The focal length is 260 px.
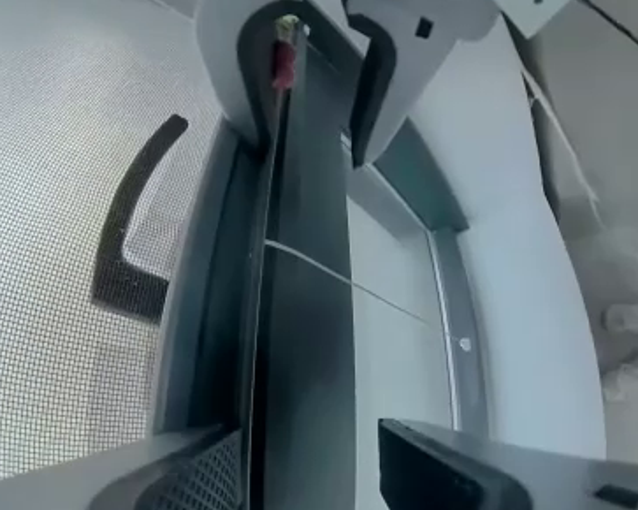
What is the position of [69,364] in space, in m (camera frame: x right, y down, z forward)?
(-0.136, 0.054, 0.102)

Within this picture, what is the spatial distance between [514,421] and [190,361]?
77.4 centimetres

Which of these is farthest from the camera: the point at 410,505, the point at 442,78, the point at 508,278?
the point at 508,278

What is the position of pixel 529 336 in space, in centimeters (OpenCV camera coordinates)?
(55.7, 19.4, 57.4)

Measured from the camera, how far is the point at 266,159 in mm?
137

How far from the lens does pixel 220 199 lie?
0.371 ft

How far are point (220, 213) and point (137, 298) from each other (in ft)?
0.222

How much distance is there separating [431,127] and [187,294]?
0.611 m

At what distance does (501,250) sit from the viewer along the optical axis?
0.711 m

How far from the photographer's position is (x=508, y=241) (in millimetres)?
706

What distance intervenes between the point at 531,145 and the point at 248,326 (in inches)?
30.54

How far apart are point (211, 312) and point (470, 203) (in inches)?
32.20

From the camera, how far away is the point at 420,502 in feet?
0.169

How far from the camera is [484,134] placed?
1.796 ft

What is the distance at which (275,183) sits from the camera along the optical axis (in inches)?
5.15

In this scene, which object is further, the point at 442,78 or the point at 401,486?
the point at 442,78

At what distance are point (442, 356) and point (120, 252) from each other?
0.731 metres

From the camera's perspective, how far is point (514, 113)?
0.494m

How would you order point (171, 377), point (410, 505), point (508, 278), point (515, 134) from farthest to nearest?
1. point (508, 278)
2. point (515, 134)
3. point (171, 377)
4. point (410, 505)

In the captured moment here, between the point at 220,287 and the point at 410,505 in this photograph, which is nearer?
the point at 410,505

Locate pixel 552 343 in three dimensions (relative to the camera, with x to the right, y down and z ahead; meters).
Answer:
(0.603, 0.202, 0.531)

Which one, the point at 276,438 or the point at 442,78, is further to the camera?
the point at 442,78

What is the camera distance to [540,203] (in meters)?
0.686
